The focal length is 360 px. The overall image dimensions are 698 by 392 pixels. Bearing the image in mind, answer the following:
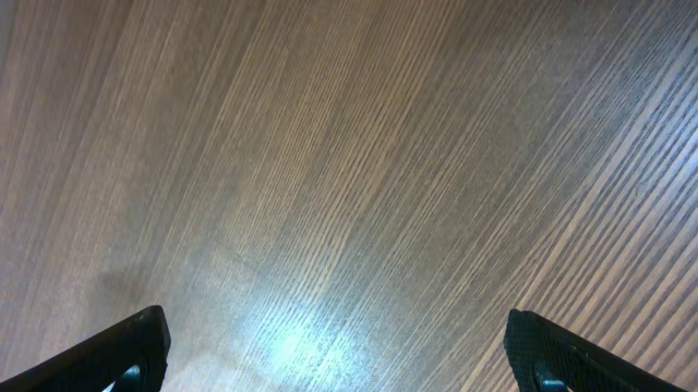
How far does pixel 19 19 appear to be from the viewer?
1.080ft

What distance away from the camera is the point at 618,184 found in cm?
21.0

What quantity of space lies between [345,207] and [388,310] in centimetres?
8.2

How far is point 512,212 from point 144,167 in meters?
0.294

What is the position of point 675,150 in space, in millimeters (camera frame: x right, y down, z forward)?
(189, -25, 200)

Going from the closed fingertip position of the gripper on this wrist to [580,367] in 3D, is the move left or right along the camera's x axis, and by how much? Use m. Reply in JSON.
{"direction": "right", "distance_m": 0.045}

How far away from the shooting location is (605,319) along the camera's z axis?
0.218m

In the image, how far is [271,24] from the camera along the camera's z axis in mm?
260

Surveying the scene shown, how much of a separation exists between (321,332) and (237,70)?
21.3 cm

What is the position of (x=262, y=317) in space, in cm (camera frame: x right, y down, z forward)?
(-6.8, 10.0, 28.7)

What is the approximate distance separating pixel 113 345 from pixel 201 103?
0.245 meters

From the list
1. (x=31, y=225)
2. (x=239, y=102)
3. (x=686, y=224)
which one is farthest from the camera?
(x=31, y=225)

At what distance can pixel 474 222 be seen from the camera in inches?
9.22

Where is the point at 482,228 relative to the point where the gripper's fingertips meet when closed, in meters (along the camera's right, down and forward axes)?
(0.091, -0.013, 0.138)

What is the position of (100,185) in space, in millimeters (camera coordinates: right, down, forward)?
(-224, -8, 321)

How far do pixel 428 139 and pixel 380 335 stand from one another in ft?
0.479

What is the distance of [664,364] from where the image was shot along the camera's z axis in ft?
0.696

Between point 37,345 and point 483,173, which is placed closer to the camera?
point 483,173

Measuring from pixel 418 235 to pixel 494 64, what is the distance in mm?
121

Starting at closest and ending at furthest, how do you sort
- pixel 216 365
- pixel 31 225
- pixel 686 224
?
1. pixel 686 224
2. pixel 216 365
3. pixel 31 225

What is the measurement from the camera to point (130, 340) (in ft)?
0.253

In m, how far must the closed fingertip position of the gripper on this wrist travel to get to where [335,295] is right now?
0.177

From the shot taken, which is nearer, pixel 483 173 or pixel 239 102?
pixel 483 173

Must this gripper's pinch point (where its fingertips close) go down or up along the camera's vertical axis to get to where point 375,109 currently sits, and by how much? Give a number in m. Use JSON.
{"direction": "up", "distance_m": 0.094}

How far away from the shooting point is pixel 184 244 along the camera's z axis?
0.301 meters

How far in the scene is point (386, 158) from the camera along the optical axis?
246 mm

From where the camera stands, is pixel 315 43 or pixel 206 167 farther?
pixel 206 167
